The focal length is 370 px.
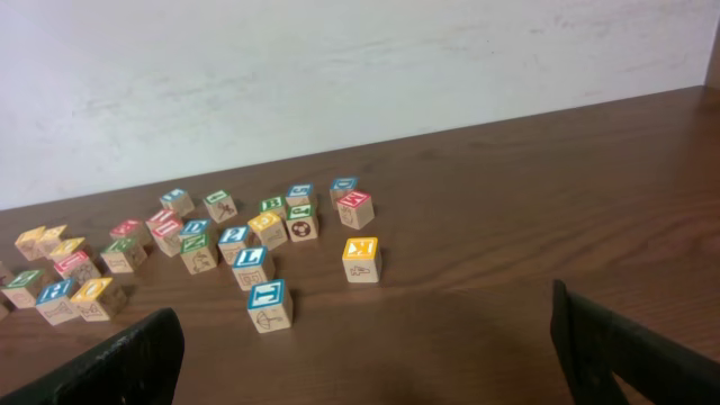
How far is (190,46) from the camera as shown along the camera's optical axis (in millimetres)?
537

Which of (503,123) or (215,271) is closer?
(215,271)

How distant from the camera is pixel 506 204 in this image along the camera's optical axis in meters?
0.409

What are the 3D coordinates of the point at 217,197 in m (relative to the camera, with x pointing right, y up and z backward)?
(-0.184, 0.005, -0.483)

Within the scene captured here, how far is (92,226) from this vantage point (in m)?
0.545

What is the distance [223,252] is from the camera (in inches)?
15.49

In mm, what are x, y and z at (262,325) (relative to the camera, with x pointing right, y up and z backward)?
(-80, -106, -309)

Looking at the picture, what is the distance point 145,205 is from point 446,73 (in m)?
0.517

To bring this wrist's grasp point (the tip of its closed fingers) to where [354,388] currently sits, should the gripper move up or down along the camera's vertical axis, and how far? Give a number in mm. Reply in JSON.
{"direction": "down", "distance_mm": 98}

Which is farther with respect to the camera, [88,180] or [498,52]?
[88,180]

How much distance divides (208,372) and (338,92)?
0.433 meters

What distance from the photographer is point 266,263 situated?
1.170ft

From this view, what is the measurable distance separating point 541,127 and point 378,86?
26.1cm

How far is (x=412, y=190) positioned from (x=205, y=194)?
324mm

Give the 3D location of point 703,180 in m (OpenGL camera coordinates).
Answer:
(0.367, 0.022, -0.383)

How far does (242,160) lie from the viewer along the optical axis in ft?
2.067

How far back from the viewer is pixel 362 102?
23.15 inches

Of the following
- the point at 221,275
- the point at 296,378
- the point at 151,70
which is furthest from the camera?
the point at 151,70

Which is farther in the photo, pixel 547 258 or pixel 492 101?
pixel 492 101

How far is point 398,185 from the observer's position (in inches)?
19.22

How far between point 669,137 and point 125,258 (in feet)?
2.259

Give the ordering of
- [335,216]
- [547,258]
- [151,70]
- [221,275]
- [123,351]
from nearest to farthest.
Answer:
1. [123,351]
2. [547,258]
3. [221,275]
4. [335,216]
5. [151,70]

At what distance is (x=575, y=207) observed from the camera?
1.255 ft

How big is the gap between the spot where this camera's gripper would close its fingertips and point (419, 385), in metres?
0.187

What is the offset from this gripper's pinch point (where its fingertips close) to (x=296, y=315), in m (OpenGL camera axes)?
(-0.053, -0.067, -0.231)

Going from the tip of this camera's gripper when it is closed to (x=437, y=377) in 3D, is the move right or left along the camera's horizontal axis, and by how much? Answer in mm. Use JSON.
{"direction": "right", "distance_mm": 57}
